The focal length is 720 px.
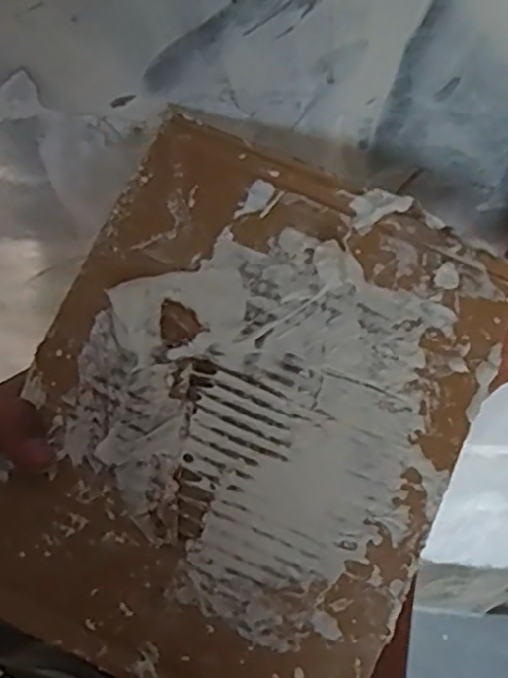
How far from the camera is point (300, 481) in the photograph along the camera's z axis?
0.303m

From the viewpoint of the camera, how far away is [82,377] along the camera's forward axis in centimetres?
32.6

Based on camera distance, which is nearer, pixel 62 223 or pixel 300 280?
pixel 300 280

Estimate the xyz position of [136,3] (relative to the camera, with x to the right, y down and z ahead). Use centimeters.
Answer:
(-4.9, -14.1, 32.3)

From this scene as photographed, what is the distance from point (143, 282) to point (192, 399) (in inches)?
2.26

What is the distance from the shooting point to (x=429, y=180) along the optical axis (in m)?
0.393

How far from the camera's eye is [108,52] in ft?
1.133

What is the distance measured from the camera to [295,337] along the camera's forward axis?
0.324 metres

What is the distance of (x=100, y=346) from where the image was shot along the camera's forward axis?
0.328m

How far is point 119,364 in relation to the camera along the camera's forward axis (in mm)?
326

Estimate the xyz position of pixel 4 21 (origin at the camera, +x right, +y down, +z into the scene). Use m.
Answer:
(-0.108, -0.137, 0.336)

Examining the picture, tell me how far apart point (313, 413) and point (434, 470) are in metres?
0.058

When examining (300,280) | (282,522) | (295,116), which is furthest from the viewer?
(295,116)

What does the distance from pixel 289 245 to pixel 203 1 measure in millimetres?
107

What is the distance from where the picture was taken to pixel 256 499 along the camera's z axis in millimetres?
302

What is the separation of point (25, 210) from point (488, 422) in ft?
1.366

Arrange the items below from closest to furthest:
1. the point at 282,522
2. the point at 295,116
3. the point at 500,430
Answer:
the point at 282,522 → the point at 295,116 → the point at 500,430

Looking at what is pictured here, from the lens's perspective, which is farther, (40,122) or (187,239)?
(40,122)

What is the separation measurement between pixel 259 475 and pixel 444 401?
88 mm

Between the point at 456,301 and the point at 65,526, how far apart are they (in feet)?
0.665

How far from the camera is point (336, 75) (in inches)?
13.56

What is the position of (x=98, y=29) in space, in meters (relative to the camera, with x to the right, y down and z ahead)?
(-0.068, -0.135, 0.335)
